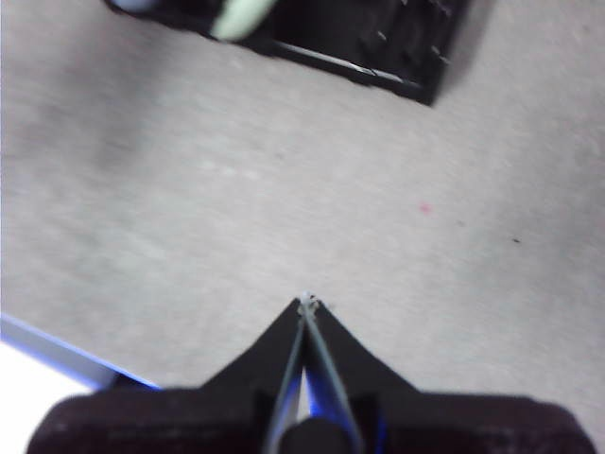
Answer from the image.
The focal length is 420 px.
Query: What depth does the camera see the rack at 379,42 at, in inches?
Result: Approx. 17.3in.
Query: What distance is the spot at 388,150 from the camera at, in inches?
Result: Approx. 17.2in.
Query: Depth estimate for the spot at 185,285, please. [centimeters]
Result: Approx. 42.5cm.
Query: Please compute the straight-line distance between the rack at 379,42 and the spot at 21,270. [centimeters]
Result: Approx. 43.8cm.
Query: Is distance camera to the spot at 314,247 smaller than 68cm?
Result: Yep.
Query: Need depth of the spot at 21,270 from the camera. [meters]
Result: Approx. 0.442m.
